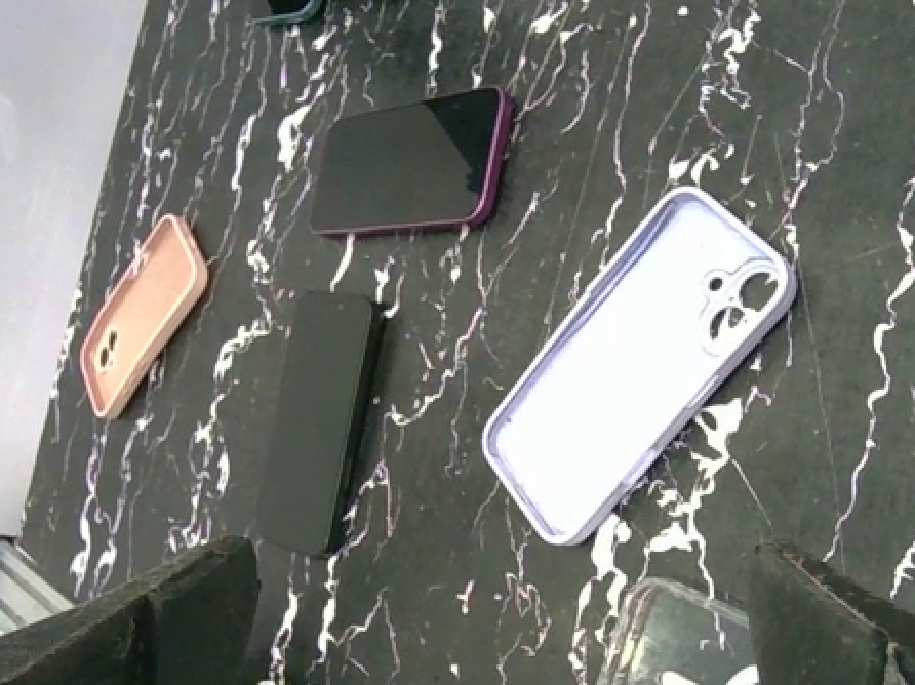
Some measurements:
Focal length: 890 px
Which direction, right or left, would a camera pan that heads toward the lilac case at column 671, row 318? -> Right
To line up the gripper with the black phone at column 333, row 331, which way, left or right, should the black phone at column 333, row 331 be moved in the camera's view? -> Right
